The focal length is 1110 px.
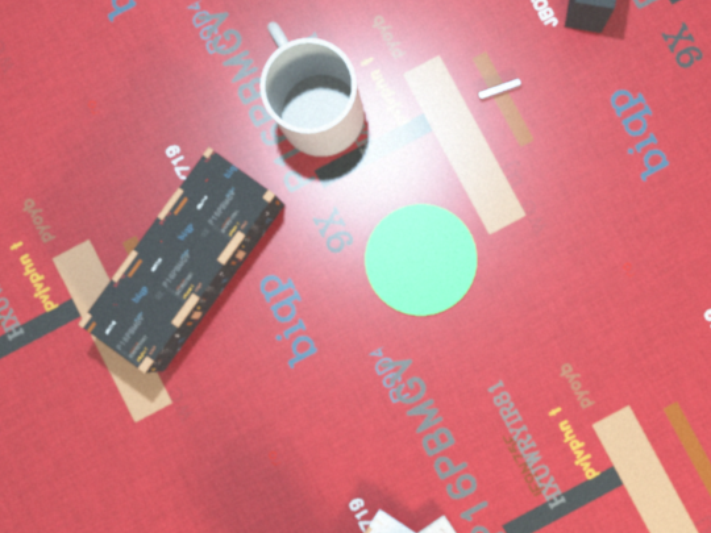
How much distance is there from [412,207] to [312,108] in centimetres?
13.0

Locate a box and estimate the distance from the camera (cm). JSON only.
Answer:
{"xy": [182, 263], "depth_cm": 95.2}

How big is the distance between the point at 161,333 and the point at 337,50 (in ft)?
0.92

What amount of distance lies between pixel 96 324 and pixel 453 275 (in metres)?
0.32

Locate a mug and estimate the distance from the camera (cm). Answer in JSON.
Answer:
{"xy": [312, 94], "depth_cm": 102.4}

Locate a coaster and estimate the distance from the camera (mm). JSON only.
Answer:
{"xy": [420, 259], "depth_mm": 1006}

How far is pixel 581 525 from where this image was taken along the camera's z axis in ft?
3.23

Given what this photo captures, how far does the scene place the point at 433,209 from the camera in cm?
100.9

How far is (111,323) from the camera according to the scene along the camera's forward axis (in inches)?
37.48

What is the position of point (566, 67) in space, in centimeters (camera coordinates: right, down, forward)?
(19.5, -18.4, 101.4)

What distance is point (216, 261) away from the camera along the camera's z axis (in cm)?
95.0

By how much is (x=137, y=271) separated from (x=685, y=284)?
1.597ft

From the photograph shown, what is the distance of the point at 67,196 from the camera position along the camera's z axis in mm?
1036

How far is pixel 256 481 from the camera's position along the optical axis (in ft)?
3.30

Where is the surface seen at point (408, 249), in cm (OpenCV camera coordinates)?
(4.9, -1.6, 100.8)

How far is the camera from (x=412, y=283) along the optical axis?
3.298ft

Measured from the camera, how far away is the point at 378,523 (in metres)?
0.97
